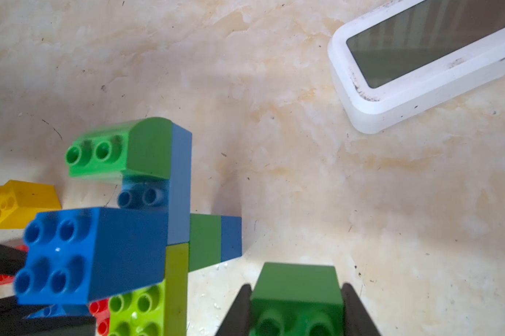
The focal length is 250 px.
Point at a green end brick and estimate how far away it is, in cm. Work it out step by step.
Location: (297, 297)
Edges: (251, 307), (343, 313)
Size in the image = √((343 - 251)² + (313 - 307)²) = 92 px
Actual size ≈ 3.1 cm
Distance from the camera = focal length · actual size / size in the image = 250 · 3.1 / 92 = 8.4 cm
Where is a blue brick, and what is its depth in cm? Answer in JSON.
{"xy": [94, 258], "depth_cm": 8.9}
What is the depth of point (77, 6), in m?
0.334
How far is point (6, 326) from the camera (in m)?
0.107
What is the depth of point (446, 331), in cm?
17.1
